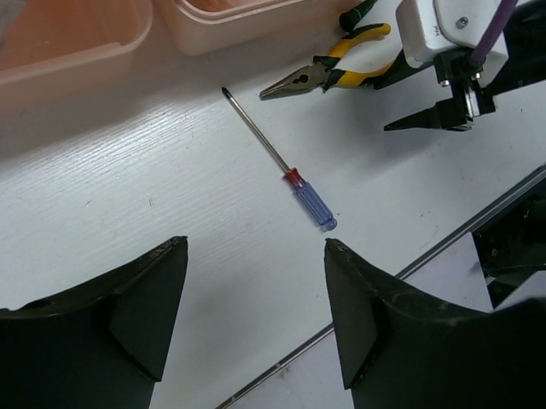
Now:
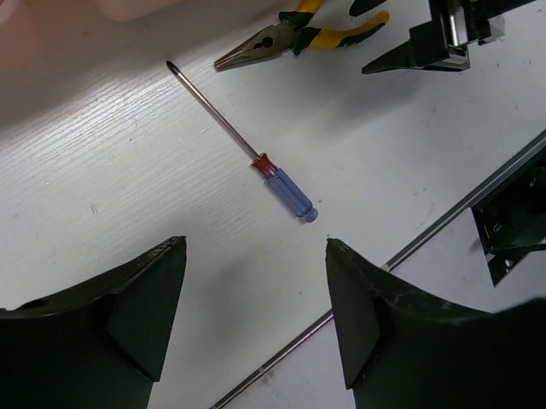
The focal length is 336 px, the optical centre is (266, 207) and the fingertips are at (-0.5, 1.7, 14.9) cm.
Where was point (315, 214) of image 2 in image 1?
[334, 223]
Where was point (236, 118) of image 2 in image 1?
[274, 137]
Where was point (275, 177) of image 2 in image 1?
[302, 189]
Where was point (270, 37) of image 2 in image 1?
[305, 74]
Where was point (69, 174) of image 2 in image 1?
[135, 171]
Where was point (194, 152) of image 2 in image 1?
[237, 162]
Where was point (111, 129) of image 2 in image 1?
[172, 138]
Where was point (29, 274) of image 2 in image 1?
[92, 253]
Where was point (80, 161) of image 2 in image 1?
[145, 162]
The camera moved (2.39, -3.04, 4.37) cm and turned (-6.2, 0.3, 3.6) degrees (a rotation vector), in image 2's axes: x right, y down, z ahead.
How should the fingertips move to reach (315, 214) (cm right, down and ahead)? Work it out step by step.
Same point in image 1: (334, 223)
Lens distortion: small
With the camera's turn undone = (334, 223) rotated by (6.2, -0.3, -3.6) degrees = (332, 182)
Shift in y = 182 - 214 = -32 px
Pixels from centre = 182 - 207 = -25 px
Depth = (focal length * move down - pixels from centre * move ahead) / shift = (336 * (-3.04) - (-25) * 4.37) / (-32) = (-1021.44 - (-109.25)) / (-32) = -912.19 / (-32) = 28.5 cm
Right of the camera = (x - centre x) * depth / focal length = (315 - 266) * 28.5 / 336 = 4.2 cm
Down from the camera = (y - centre y) * depth / focal length = (214 - 207) * 28.5 / 336 = 0.6 cm
Offset = (right, down, depth) - fingertips = (4.2, 0.6, 28.5) - (-0.5, 1.7, 14.9) = (4.7, -1.1, 13.6) cm
Between the fingers? no
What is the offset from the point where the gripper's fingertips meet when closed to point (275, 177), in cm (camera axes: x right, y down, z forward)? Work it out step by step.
Same point in image 1: (302, 189)
Lens distortion: small
With the camera's turn undone = (302, 189) rotated by (6.2, -0.3, -3.6) degrees = (298, 150)
Shift in y = 150 - 177 = -27 px
Pixels from centre = 150 - 207 = -57 px
Depth = (focal length * move down - pixels from centre * move ahead) / shift = (336 * (-3.04) - (-57) * 4.37) / (-27) = (-1021.44 - (-249.09)) / (-27) = -772.35 / (-27) = 28.6 cm
Right of the camera = (x - centre x) * depth / focal length = (275 - 266) * 28.6 / 336 = 0.8 cm
Down from the camera = (y - centre y) * depth / focal length = (177 - 207) * 28.6 / 336 = -2.6 cm
Offset = (right, down, depth) - fingertips = (0.8, -2.6, 28.6) - (-0.5, 1.7, 14.9) = (1.3, -4.3, 13.7) cm
Between the fingers? no
